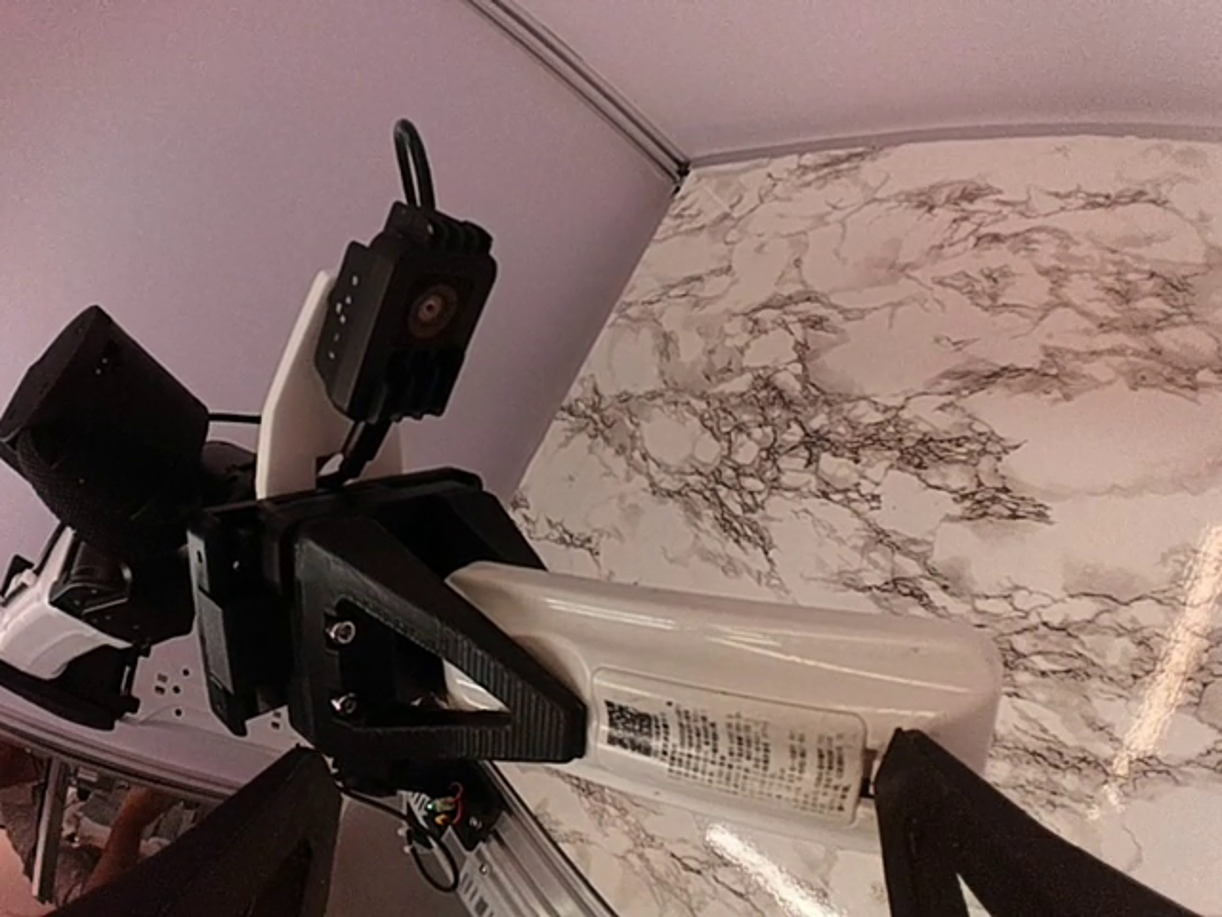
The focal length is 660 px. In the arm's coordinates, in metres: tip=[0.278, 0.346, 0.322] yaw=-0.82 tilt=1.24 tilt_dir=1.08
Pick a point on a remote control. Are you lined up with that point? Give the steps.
Remote control: at (764, 700)
Spot straight below the gripper: (723, 795)
Offset right in the image ~ 0.015 m
Offset up in the image ~ 0.015 m
Image right, in the arm's axes = (cos(yaw), sin(yaw)) = (cos(-0.82), sin(-0.82)) = (0.682, -0.731)
Image up, in the arm's axes = (-sin(yaw), cos(yaw)) = (0.731, 0.682)
Move = offset right * image right + offset up * image up = 0.015 * (0.682, -0.731) + 0.015 * (0.731, 0.682) = (0.021, -0.001) m
Goal = tip + move = (0.278, 0.346) + (0.021, -0.001) = (0.299, 0.345) m
Length of the move = sqrt(0.021**2 + (-0.001)**2) = 0.021 m
Lined up (within 0.02 m)? 0.021 >= 0.02, so no
